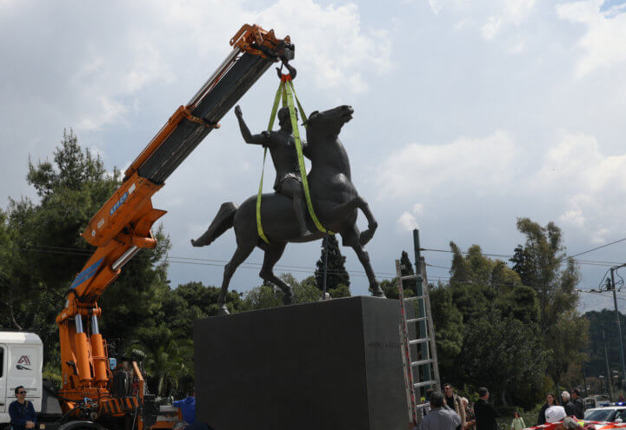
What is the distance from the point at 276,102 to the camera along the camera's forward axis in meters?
11.5

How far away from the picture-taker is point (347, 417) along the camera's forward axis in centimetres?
981

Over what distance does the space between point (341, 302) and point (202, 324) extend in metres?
2.82

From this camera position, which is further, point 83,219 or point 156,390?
point 156,390

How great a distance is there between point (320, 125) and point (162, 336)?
19989mm

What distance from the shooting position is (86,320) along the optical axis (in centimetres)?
1656

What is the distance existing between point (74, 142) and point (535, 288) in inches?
1293

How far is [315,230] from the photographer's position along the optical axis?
1125cm

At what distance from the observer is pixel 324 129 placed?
11.3 m

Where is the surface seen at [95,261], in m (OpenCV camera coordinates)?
(-4.66, 0.98, 15.84)

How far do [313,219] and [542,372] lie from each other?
124 feet

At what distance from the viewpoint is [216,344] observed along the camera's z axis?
11603 mm

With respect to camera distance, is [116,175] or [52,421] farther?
[116,175]

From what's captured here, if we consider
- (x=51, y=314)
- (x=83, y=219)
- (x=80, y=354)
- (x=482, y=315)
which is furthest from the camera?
(x=482, y=315)

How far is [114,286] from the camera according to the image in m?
25.9

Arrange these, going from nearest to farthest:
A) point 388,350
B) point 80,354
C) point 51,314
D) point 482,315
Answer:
1. point 388,350
2. point 80,354
3. point 51,314
4. point 482,315

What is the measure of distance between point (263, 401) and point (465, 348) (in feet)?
119

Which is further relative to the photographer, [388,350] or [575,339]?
[575,339]

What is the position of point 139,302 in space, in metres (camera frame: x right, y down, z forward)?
(-6.23, 3.15, 26.58)

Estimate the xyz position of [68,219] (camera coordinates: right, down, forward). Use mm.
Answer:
(-8514, 145, 25770)

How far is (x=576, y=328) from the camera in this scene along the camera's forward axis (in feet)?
165

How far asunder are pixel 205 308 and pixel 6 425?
34.1m

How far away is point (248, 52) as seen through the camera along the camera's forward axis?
1233cm
